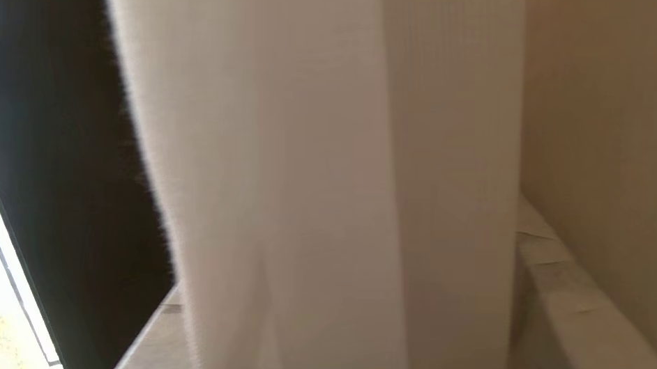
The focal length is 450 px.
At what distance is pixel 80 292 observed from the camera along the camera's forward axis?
11.01 inches

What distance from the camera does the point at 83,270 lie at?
0.910 ft

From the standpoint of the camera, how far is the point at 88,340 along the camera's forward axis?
288 millimetres

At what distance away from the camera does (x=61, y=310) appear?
27.9cm

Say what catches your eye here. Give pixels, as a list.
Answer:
- sheer white curtain [312, 166]

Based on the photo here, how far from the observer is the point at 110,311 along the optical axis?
0.950 feet
